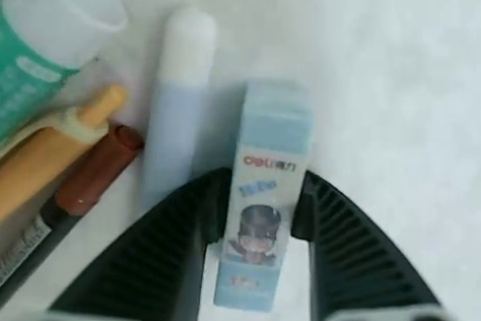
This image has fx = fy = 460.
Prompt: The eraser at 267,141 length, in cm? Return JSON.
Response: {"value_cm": 6.6}

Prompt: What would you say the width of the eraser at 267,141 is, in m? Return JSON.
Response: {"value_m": 0.017}

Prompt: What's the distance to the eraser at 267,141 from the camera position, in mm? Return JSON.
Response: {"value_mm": 108}

